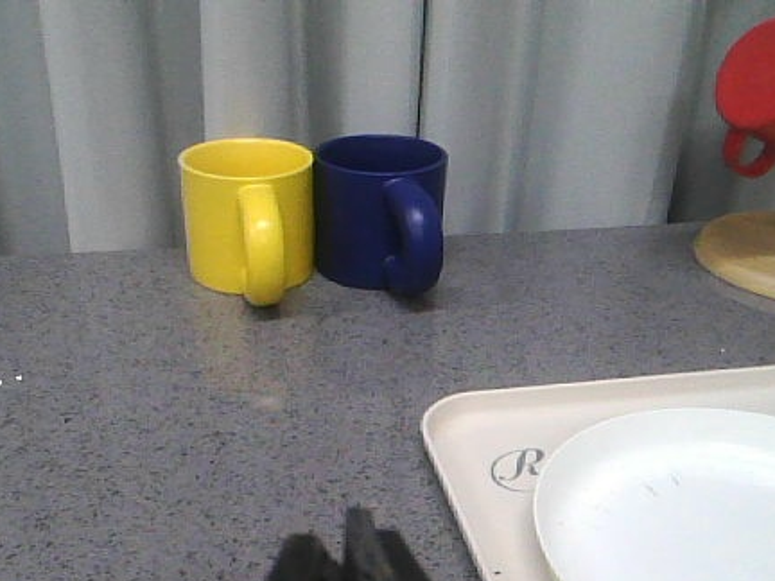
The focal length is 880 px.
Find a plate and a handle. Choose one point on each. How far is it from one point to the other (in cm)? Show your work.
Plate: pixel (725, 546), depth ≈ 37.2 cm
Handle: pixel (411, 269), depth ≈ 54.7 cm
Gap in the image plane ≈ 18.3 cm
Depth gap = 54.7 - 37.2 = 17.5 cm
Total distance = sqrt(gap in the image plane^2 + depth gap^2) = sqrt(18.3^2 + 17.5^2) = 25.3 cm
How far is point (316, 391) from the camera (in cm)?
48.1
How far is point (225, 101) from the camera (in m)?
0.609
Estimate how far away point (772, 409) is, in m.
0.461
